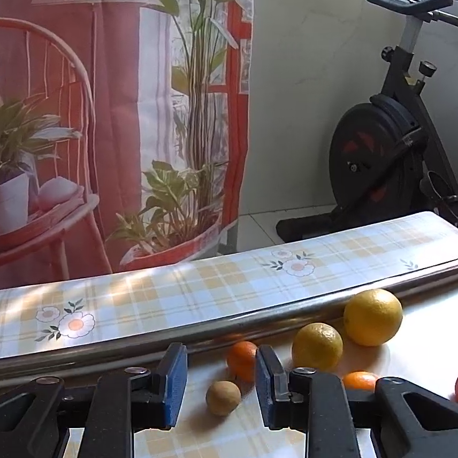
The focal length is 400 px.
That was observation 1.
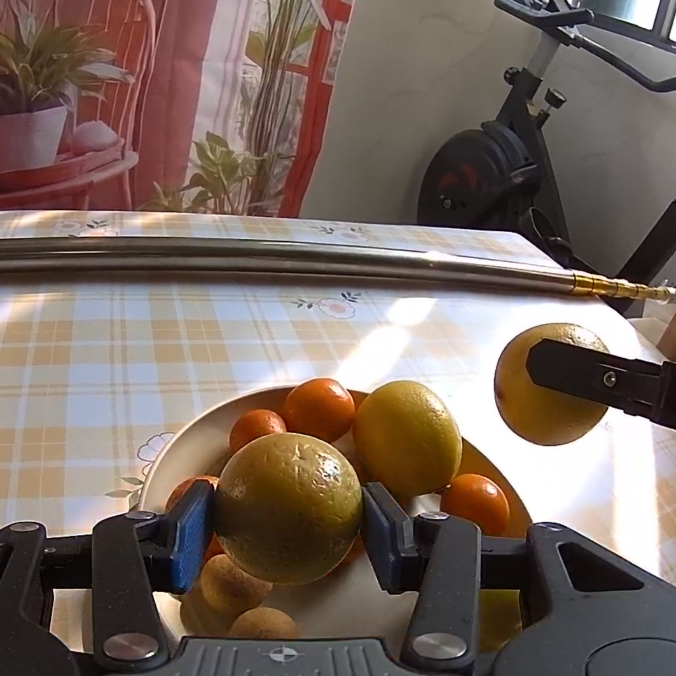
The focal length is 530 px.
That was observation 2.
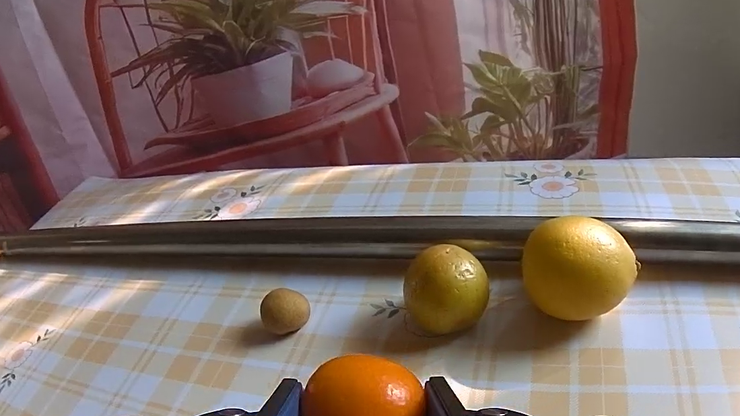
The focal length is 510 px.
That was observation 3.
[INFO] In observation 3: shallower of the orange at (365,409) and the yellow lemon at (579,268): the orange
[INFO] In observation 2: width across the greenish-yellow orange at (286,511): 38 mm
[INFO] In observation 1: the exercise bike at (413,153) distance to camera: 1086 mm
